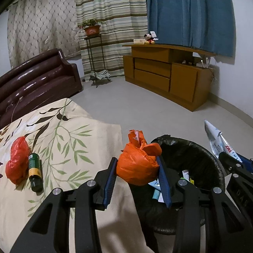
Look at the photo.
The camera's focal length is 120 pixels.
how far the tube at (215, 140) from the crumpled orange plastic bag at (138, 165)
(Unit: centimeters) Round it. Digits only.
13
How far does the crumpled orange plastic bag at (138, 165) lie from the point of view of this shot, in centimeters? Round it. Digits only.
10
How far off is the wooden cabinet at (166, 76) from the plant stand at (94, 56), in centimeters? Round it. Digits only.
146
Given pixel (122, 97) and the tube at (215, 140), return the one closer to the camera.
tube at (215, 140)
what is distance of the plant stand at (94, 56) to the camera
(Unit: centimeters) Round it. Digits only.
192
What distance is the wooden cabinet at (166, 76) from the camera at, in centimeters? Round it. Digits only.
125
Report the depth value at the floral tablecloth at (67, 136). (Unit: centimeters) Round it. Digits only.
21
